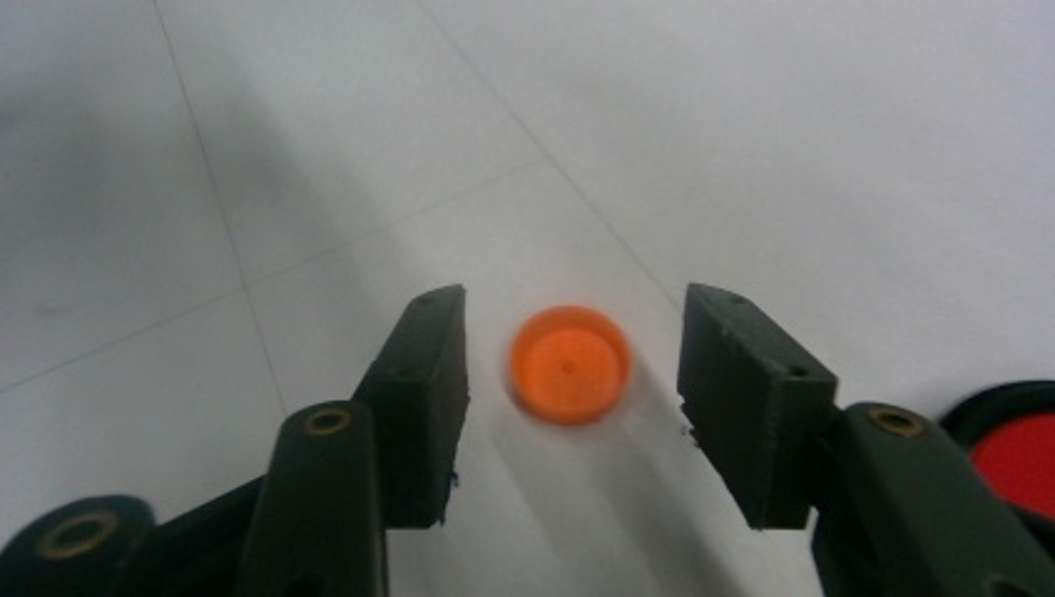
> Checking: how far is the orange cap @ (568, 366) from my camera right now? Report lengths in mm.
120 mm
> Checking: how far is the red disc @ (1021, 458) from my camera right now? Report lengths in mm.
95 mm
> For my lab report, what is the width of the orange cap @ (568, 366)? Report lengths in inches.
1.1 in
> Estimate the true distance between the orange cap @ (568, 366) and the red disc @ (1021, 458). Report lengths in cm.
8.3 cm
